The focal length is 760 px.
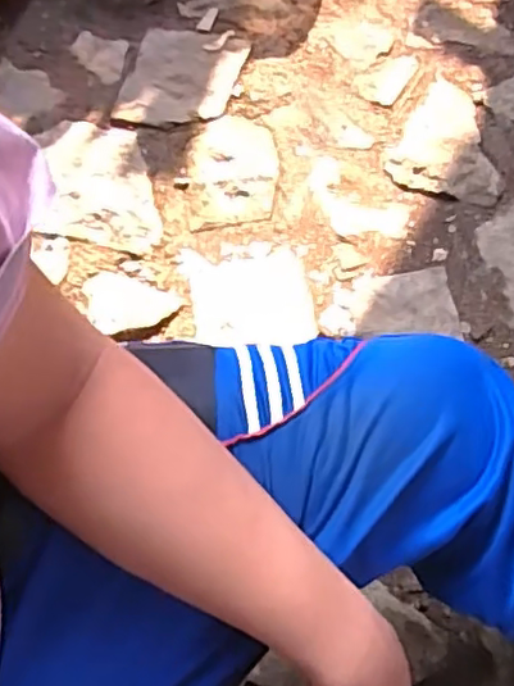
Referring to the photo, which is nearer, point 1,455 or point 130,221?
point 1,455

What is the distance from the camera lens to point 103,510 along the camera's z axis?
44.5 centimetres

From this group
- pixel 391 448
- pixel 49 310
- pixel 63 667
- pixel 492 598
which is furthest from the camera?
pixel 492 598

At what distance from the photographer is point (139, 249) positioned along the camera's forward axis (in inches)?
38.71

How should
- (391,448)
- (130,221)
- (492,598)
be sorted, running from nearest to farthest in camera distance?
1. (391,448)
2. (492,598)
3. (130,221)

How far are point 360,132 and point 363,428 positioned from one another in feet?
2.07

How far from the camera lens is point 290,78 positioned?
3.561 ft

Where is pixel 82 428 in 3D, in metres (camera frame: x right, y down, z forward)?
(-0.093, 0.045, 0.436)

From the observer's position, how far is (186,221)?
3.310 feet

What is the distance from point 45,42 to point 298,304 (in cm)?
53.9

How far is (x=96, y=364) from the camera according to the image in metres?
0.44

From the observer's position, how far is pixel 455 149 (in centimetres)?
101.3

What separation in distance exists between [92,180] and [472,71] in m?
0.56

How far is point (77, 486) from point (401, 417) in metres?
0.22

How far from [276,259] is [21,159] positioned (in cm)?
62.3

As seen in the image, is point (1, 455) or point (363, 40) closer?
point (1, 455)

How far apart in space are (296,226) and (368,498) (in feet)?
1.79

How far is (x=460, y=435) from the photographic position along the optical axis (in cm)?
54.0

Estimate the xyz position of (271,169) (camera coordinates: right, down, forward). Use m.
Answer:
(0.021, -0.237, 1.023)

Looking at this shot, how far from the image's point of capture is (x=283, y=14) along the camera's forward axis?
3.674 ft

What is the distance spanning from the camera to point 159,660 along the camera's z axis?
1.631 feet

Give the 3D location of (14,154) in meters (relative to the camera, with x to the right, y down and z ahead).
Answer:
(-0.112, -0.090, 0.372)

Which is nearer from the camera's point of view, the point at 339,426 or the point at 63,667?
the point at 63,667
